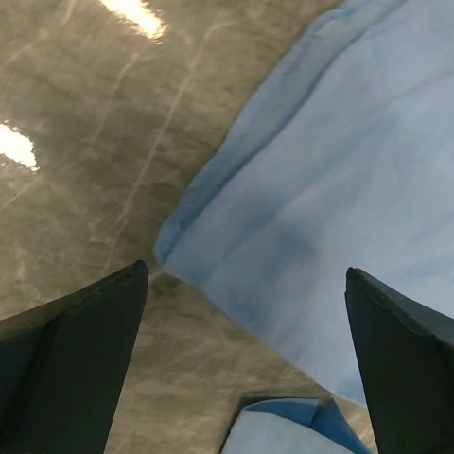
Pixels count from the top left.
1. Euclidean distance, fingertips → the blue cloth at (396, 153)?
1) 181mm
2) 113mm
2
